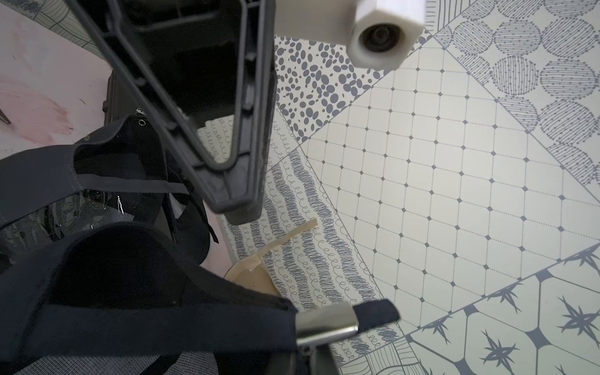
Is the surface at (343, 100) further back in the scene than the surface at (266, 275)? Yes
What's the z-distance of the surface at (435, 269) from the camera? It's roughly 43.2 cm from the lens.
For this image, determine the depth of the surface at (531, 103). Looks like 41.3 cm.
